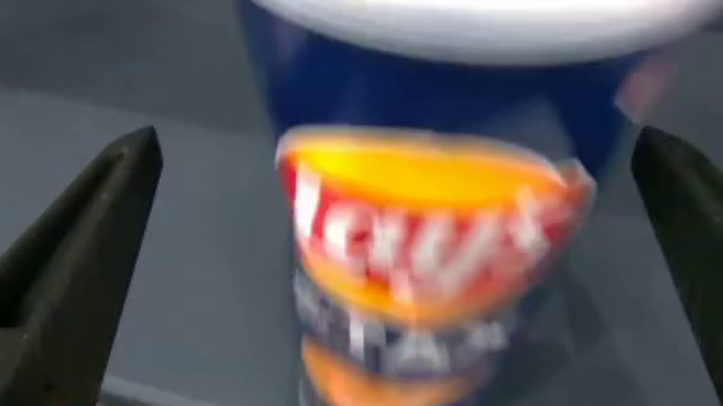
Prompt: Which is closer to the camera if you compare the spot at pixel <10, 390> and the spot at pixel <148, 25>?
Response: The spot at pixel <10, 390> is the nearer one.

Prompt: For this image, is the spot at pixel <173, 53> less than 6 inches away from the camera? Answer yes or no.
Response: No.

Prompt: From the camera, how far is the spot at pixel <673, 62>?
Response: 14.4 inches, roughly.

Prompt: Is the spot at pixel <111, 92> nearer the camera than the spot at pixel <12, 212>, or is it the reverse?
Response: Should be the spot at pixel <12, 212>.

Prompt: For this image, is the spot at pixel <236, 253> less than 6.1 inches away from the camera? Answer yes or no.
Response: No.

